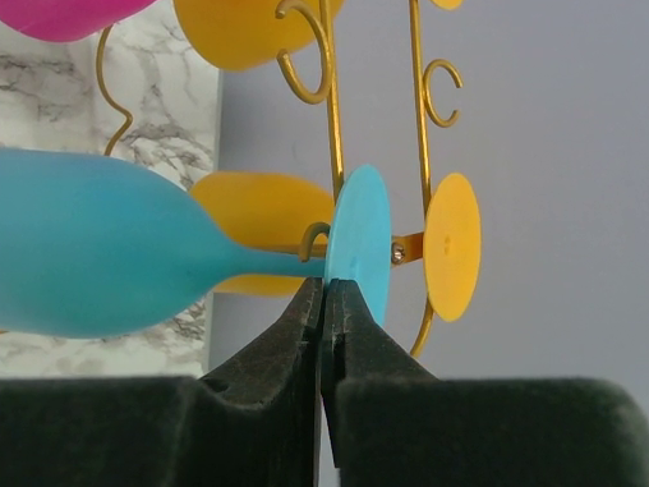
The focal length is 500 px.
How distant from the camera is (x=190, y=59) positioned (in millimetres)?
555

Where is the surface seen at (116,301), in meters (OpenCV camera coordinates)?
(-0.075, 0.021, 0.188)

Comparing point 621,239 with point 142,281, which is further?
point 621,239

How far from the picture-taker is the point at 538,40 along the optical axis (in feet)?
1.447

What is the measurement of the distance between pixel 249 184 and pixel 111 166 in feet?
0.377

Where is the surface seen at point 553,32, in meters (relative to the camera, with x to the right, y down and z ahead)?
(0.207, -0.190, 0.433)

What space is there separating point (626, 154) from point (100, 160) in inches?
15.42

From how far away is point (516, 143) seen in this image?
448mm

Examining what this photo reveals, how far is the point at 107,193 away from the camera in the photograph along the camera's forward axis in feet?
0.629

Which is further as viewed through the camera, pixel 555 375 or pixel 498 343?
pixel 498 343

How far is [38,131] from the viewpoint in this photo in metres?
0.420

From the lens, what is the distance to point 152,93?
1.682 feet

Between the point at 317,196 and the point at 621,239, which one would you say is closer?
the point at 317,196

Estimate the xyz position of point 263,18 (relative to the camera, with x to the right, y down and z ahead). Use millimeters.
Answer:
(-36, -132, 292)

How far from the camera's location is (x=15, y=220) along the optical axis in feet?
0.606

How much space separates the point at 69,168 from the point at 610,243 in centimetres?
39.2

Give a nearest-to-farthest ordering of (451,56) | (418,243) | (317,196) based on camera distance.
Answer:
(418,243)
(317,196)
(451,56)

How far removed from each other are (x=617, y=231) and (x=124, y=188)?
37.6 centimetres

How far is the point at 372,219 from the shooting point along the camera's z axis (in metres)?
0.184

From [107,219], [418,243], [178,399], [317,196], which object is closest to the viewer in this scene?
[178,399]

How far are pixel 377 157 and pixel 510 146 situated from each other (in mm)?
138

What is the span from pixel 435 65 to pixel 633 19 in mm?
271

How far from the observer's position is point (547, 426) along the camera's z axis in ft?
0.105
